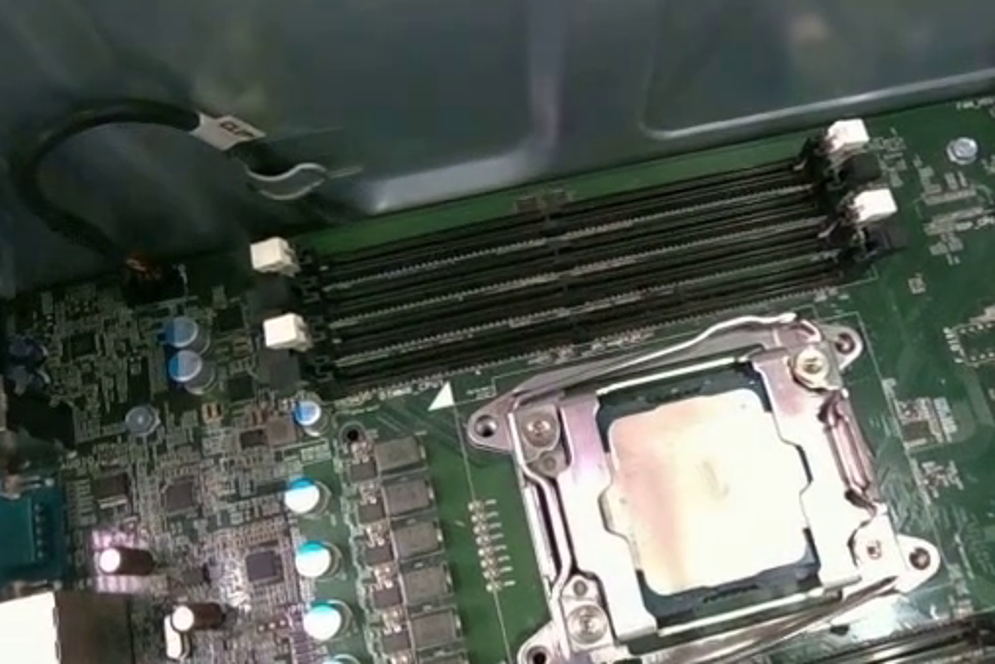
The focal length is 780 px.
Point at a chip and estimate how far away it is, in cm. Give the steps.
Location: (404, 496)
Edges: (384, 502), (432, 492)
Size in the image = √((432 - 384)² + (502 - 492)²) = 49 px
Real size ≈ 1.1 cm
Depth = focal length × real size / size in the image = 780 × 1.1 / 49 = 17.5 cm
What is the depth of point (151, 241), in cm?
19.1
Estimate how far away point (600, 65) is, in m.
0.174
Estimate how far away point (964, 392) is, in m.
0.198
